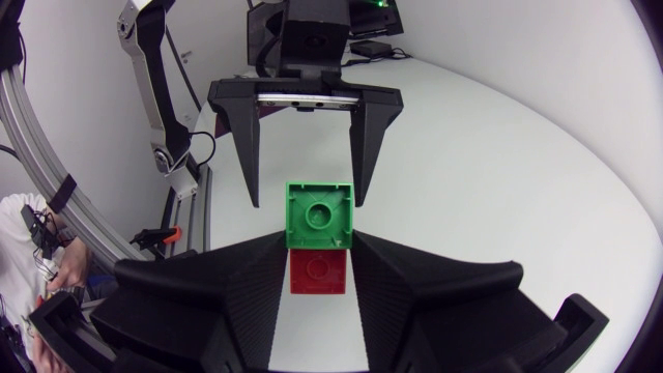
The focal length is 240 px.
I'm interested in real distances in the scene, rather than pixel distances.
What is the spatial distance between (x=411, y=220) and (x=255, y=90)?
0.909 feet

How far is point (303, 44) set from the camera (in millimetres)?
148

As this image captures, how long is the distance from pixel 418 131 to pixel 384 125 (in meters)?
0.36

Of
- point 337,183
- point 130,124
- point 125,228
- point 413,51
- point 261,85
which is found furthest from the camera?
point 130,124

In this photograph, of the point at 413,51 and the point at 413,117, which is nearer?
the point at 413,117

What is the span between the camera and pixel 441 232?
11.70 inches

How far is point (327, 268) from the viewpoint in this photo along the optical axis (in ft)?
0.36

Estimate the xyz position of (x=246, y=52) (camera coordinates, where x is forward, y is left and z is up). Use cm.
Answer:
(242.0, 90.6, 144.4)

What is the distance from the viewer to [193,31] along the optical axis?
2035 millimetres

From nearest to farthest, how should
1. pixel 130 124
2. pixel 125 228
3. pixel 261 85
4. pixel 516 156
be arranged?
pixel 261 85, pixel 516 156, pixel 125 228, pixel 130 124

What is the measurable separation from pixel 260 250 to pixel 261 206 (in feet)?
1.19

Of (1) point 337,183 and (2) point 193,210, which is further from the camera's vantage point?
(2) point 193,210

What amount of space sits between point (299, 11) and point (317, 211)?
122mm

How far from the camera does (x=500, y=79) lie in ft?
1.79

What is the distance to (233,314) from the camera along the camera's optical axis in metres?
0.04

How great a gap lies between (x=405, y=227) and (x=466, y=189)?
0.434 ft

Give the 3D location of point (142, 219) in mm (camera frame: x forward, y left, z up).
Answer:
(1366, 1351, -335)

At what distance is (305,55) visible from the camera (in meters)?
0.16

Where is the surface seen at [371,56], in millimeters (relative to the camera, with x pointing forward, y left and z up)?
(975, -224, 543)

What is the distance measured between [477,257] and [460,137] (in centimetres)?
28.4

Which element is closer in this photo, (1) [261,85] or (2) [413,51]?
(1) [261,85]

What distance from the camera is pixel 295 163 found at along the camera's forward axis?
1.645 ft

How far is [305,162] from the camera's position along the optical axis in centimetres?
49.7
